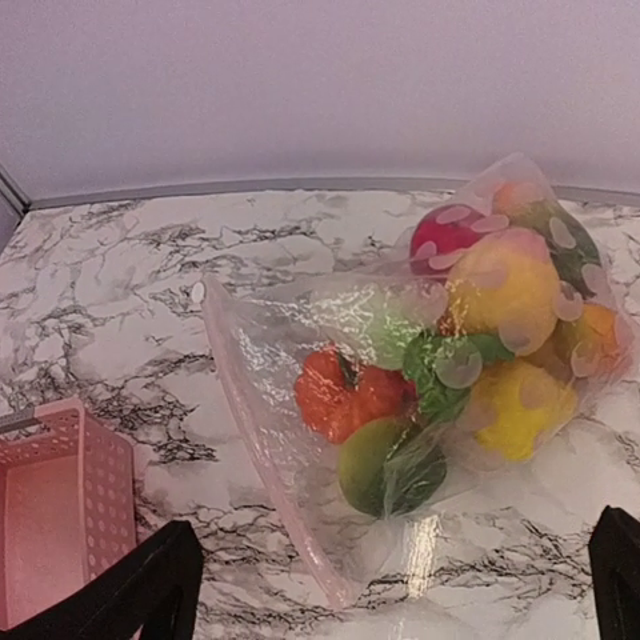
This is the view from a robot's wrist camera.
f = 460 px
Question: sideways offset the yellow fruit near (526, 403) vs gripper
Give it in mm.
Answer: 82 millimeters to the right

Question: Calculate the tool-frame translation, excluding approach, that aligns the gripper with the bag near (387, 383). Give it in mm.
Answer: 2 millimeters to the left and 98 millimeters down

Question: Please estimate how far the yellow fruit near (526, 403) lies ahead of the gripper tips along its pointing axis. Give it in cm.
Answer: around 15.3 centimeters

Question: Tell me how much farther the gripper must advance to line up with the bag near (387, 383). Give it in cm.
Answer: around 20.6 centimeters

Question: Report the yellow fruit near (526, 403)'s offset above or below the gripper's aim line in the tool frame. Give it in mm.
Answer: 78 millimeters down

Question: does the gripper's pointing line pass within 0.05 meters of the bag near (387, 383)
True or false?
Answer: false

